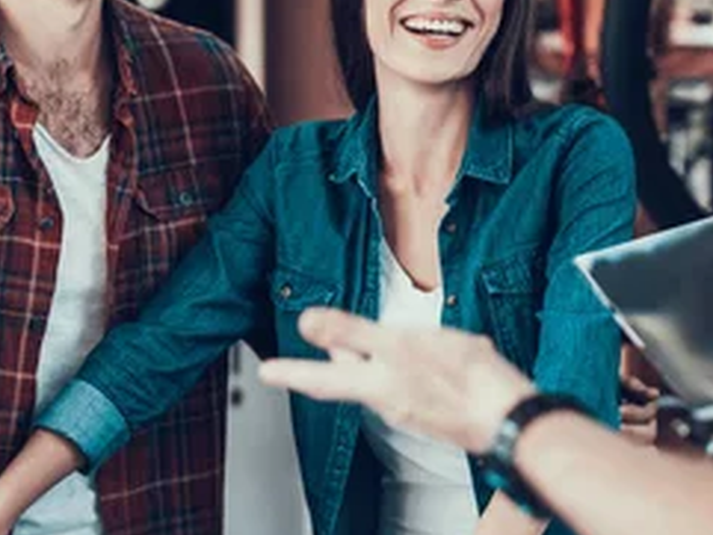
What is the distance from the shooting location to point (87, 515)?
5.85 feet

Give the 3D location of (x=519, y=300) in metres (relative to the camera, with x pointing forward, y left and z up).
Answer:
(1.70, -0.15, -0.03)

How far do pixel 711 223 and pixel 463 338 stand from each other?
0.21 metres

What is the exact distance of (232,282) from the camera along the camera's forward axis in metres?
1.77

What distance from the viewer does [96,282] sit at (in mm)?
1789

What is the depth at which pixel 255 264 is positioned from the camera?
1791mm

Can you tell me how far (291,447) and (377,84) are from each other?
618 mm

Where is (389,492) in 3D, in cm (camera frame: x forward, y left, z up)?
(175, -3, -21)

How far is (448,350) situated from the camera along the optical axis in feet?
2.91

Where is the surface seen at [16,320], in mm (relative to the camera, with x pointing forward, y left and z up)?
(1742, 311, -48)

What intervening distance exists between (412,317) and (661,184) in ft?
4.19

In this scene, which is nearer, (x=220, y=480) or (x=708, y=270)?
(x=708, y=270)

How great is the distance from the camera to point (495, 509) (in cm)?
156

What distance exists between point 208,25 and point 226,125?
6.86ft

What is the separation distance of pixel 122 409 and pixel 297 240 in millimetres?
222

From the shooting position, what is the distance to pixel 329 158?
1.81 m

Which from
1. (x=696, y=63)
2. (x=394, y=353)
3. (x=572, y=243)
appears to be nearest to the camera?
(x=394, y=353)

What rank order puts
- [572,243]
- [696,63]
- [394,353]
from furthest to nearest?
1. [696,63]
2. [572,243]
3. [394,353]

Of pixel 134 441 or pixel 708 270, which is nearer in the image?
pixel 708 270

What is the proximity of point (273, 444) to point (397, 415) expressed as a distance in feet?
4.73

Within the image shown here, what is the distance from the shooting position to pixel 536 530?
154cm

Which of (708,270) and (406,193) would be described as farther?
(406,193)

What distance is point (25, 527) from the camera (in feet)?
5.81
